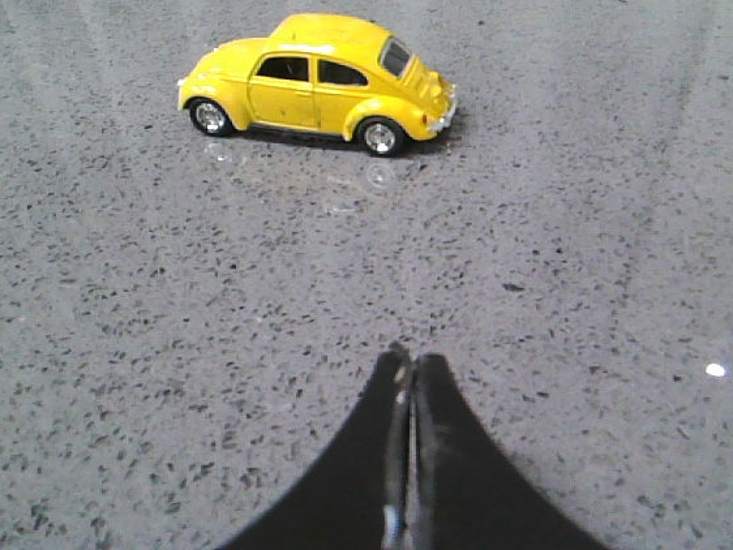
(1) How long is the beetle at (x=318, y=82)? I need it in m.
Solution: around 0.105 m
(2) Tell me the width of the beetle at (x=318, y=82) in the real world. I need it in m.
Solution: Looks like 0.047 m.
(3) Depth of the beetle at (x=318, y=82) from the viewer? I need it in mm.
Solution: Approximately 236 mm.
